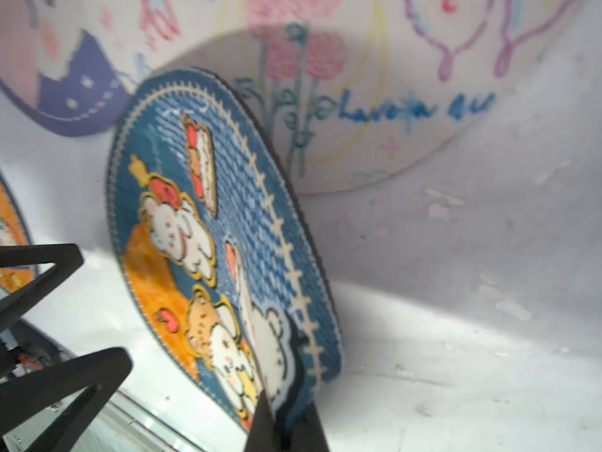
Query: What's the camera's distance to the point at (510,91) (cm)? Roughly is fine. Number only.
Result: 8
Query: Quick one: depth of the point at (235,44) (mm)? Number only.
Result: 106
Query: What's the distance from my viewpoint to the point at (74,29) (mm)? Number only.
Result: 135
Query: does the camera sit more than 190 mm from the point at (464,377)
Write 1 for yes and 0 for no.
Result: 0
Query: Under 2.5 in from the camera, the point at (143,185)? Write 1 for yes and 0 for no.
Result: 0
